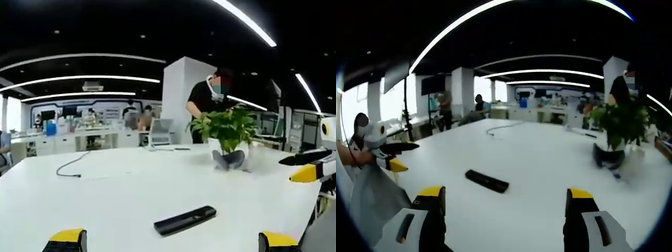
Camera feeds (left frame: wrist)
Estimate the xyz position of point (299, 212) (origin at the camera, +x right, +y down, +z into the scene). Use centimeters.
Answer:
(36.9, 21.8, 26.3)

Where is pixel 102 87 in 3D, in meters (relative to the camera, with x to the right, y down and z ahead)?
(-2.335, -1.458, 5.170)

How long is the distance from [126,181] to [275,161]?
0.919m

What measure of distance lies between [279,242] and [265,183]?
0.558 m

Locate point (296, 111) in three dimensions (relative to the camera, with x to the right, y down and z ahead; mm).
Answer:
(4485, -793, 4121)

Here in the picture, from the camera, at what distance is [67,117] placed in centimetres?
433.7

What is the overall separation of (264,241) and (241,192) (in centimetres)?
43.2

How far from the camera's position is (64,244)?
0.060 metres

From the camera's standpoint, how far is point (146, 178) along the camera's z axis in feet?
1.809

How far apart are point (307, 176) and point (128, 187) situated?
1.578 ft

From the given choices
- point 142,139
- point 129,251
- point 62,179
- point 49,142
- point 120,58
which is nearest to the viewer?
point 129,251

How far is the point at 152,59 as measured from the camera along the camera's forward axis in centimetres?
364.3

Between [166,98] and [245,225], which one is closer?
[245,225]

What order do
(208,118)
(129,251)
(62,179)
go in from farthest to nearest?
1. (208,118)
2. (62,179)
3. (129,251)

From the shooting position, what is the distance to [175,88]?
3474mm

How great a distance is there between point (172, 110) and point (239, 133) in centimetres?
282.4

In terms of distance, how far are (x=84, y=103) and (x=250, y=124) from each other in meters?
5.446

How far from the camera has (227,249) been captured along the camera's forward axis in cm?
19.4

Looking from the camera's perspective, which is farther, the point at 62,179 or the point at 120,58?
the point at 120,58

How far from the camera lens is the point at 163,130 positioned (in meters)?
2.886

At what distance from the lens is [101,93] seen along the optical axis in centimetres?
521.7

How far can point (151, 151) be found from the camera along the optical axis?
1063 mm

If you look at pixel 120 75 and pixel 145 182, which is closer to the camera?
pixel 145 182
